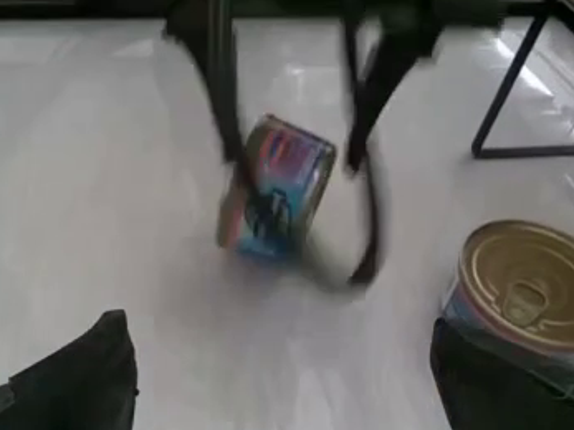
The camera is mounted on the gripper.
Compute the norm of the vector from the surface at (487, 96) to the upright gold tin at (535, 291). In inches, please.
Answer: 11
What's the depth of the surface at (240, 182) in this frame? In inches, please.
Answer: 12
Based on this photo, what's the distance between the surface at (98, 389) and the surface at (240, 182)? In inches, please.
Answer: 9
